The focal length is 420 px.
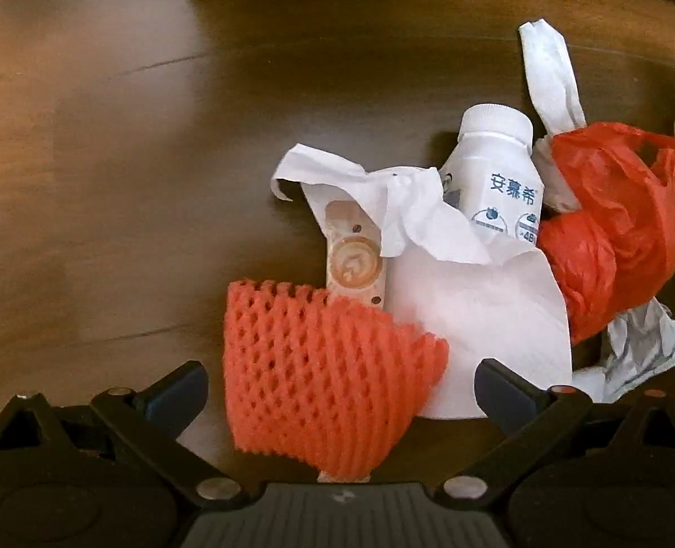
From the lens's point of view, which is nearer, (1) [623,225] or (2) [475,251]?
(2) [475,251]

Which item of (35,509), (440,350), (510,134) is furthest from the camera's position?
(510,134)

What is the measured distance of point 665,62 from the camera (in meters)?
0.26

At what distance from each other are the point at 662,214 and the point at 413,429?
173 millimetres

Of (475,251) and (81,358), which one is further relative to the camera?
(81,358)

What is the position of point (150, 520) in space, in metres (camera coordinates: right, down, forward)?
(-0.028, 0.037, 0.050)

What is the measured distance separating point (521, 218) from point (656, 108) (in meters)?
0.23

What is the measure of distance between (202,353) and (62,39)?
7.43 inches

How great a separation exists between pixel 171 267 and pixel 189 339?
34 millimetres

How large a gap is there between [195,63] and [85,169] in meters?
0.08

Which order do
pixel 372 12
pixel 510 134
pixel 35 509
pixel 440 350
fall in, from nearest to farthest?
1. pixel 35 509
2. pixel 440 350
3. pixel 510 134
4. pixel 372 12

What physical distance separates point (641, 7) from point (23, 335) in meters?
0.53

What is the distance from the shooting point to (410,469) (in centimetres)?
21.0

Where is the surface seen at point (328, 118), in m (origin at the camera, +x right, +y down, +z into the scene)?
(-0.005, -0.077, 0.198)

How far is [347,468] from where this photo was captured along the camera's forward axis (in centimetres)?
15.0

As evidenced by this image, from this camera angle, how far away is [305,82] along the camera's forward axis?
19.5 centimetres

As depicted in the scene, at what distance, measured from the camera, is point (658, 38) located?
254 mm

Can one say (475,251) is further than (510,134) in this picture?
No

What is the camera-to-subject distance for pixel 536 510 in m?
0.05

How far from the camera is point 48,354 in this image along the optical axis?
17.2cm

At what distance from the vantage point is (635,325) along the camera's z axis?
0.682 feet

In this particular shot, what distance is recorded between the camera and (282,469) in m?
0.20

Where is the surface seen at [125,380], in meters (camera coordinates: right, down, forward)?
(-0.103, 0.052, 0.180)
